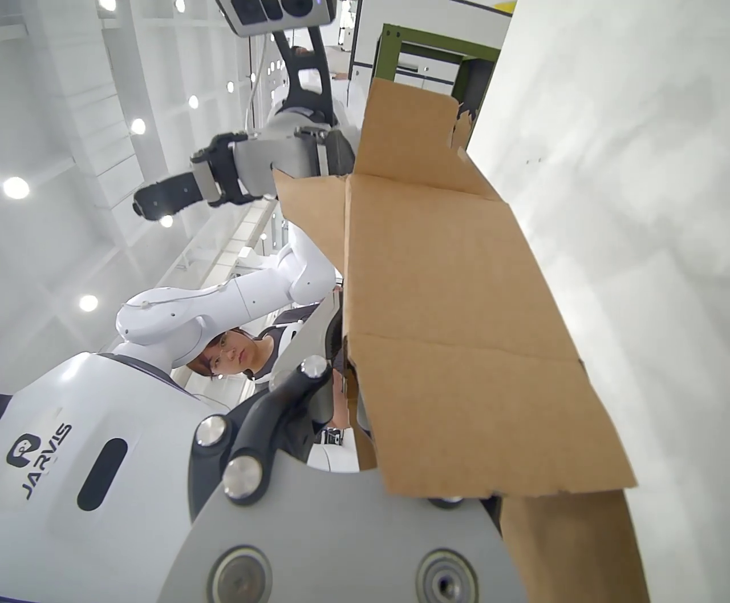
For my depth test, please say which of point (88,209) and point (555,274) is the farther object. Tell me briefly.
Point (88,209), it's more distant.
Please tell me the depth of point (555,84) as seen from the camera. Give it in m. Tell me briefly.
0.279 m from the camera.
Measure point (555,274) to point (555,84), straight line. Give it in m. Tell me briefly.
I'd say 0.214 m.
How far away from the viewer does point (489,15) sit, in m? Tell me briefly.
Close to 1.019 m.
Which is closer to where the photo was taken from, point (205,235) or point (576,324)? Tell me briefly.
Point (576,324) is closer.
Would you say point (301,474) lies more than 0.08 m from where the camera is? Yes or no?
No.
